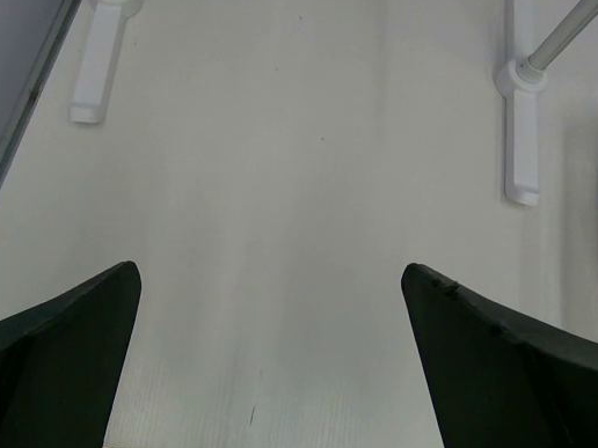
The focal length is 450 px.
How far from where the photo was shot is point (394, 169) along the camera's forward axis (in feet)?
1.702

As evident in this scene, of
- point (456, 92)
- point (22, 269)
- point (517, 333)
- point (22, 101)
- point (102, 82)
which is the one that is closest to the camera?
point (517, 333)

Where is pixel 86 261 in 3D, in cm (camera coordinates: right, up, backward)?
(-20.3, -3.5, -42.3)

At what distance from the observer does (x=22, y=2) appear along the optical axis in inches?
18.76

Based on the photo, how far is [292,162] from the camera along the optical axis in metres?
0.498

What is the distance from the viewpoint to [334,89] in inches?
21.34

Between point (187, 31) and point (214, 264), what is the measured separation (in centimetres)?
29.1

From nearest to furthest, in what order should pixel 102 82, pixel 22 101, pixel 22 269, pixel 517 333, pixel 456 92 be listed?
pixel 517 333, pixel 22 269, pixel 102 82, pixel 22 101, pixel 456 92

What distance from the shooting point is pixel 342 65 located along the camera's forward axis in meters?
0.557

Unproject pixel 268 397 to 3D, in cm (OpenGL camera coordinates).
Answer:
(-2.8, -15.8, -41.2)

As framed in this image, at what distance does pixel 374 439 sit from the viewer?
1.366 feet

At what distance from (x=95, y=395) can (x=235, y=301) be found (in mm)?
327

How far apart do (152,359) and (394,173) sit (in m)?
0.322

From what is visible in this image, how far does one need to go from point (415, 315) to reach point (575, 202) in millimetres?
506

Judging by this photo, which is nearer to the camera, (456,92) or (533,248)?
(533,248)

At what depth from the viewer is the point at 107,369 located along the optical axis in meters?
0.118

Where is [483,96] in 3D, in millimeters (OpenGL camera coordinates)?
(236, 163, -581)

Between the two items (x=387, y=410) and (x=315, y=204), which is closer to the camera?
(x=387, y=410)

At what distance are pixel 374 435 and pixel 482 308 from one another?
0.360 m

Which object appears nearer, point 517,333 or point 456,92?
point 517,333

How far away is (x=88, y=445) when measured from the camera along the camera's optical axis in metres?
0.108

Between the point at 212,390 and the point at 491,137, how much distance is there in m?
0.435

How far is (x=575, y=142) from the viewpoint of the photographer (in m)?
0.582
